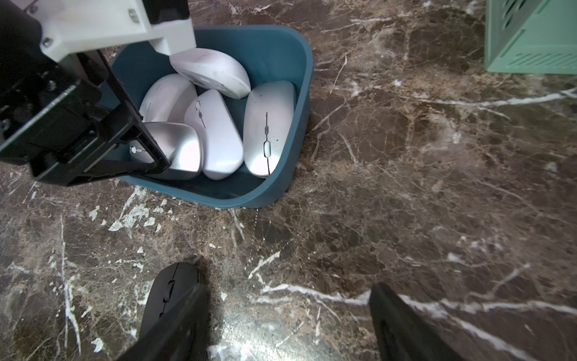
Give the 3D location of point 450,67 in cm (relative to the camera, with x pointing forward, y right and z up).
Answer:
(20.7, 16.9, 10.8)

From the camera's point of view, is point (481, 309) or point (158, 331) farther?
point (481, 309)

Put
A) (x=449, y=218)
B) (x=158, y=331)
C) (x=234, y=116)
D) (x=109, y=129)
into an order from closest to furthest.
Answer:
1. (x=158, y=331)
2. (x=109, y=129)
3. (x=449, y=218)
4. (x=234, y=116)

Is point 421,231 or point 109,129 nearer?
point 109,129

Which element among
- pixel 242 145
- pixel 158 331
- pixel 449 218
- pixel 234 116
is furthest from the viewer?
pixel 234 116

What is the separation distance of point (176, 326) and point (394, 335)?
0.08 metres

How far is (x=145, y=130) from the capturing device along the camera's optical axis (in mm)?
165

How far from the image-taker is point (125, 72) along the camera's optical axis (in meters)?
0.25

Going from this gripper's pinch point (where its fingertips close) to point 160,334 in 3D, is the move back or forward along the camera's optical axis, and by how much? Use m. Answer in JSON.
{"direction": "back", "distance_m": 0.031}

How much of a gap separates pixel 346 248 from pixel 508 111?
187 millimetres

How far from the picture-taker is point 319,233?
192 mm

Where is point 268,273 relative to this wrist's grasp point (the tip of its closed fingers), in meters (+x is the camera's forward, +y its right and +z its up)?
(0.097, -0.017, -0.032)

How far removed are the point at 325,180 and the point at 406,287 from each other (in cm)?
10.7

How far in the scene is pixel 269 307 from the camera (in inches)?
7.26

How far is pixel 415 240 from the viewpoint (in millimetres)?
172

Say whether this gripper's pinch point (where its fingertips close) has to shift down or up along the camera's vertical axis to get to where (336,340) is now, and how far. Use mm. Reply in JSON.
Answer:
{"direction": "down", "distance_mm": 71}

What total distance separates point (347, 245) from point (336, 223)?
2.1 centimetres

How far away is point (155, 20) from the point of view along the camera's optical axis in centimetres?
13.5

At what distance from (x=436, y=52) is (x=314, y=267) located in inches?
9.60

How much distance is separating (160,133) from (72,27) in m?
0.10

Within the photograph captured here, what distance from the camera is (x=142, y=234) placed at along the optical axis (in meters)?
0.24

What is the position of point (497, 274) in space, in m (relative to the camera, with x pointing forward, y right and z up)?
(0.153, 0.161, -0.066)

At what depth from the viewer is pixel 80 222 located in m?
0.27

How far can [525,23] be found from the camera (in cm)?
15.5

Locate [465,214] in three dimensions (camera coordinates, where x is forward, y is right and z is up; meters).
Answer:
(0.169, 0.150, -0.026)

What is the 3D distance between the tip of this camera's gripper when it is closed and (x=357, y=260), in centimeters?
10.5
